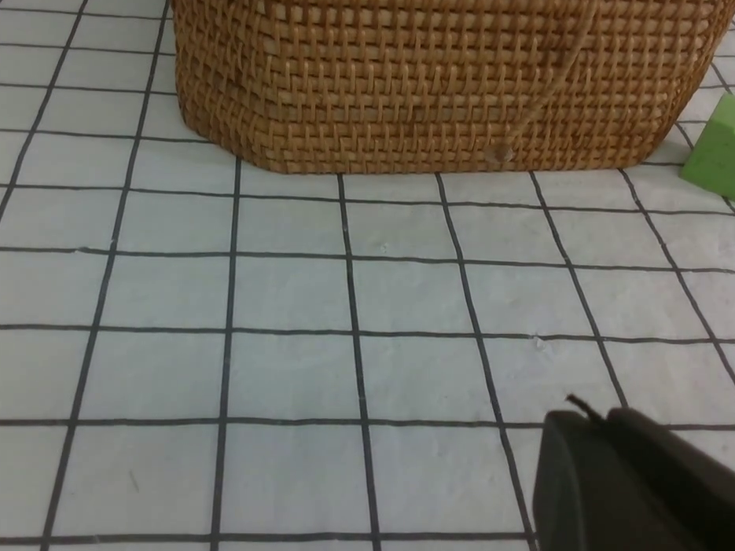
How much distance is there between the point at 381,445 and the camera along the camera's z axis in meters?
0.239

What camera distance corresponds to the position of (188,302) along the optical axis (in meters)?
0.272

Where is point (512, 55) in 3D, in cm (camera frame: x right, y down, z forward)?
(6.2, -9.5, 31.4)

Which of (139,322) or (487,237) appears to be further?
(487,237)

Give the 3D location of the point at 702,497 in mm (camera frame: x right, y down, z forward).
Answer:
(41, 28, 91)

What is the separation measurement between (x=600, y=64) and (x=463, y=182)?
7.9cm

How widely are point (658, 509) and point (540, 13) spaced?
259 millimetres

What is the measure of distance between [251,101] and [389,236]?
0.086 m

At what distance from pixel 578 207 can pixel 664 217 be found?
0.134 ft

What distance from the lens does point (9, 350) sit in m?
0.244

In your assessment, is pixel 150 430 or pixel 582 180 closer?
pixel 150 430

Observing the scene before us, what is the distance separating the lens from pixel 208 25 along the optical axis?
30.6 centimetres

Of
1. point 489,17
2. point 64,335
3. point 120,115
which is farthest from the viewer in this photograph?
point 120,115

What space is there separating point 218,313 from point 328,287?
0.046m

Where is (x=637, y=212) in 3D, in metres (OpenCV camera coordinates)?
(0.129, -0.030, 0.351)

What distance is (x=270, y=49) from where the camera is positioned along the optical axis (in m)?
0.295

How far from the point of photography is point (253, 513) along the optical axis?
21.5cm

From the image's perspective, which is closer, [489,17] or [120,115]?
[489,17]

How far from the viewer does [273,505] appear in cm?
21.8

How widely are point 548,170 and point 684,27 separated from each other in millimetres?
85

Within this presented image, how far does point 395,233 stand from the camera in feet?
1.042

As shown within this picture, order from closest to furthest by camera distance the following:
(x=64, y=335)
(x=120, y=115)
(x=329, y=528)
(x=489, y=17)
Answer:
(x=329, y=528) → (x=64, y=335) → (x=489, y=17) → (x=120, y=115)

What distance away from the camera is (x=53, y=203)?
0.991ft
